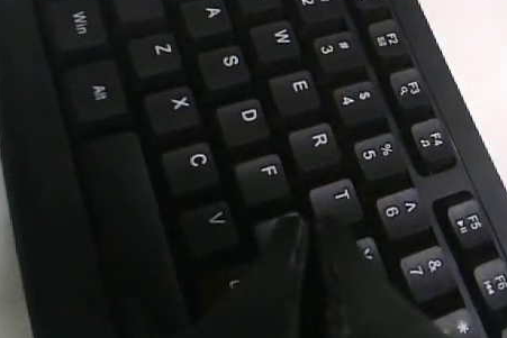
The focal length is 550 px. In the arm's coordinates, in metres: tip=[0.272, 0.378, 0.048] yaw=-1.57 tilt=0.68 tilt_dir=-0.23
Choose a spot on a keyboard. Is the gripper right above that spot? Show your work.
Keyboard: pixel (218, 66)
Spot straight below the gripper: (276, 290)
Error right in the picture ≈ -0.020 m
Error up in the picture ≈ 0.068 m
Picture right, in the arm's axes = (cos(yaw), sin(yaw)) = (cos(-1.57), sin(-1.57)) = (0.001, -1.000)
Picture up, in the arm's axes = (-sin(yaw), cos(yaw)) = (1.000, 0.001)
Move = error right · picture right + error up · picture up = -0.020 · (0.001, -1.000) + 0.068 · (1.000, 0.001) = (0.068, 0.020) m
Goal = tip + move = (0.272, 0.378) + (0.068, 0.020) = (0.340, 0.398) m
Distance to move = √(0.068² + 0.020²) = 0.071 m
Lined up (within 0.02 m)? 0.071 ≥ 0.02, so no
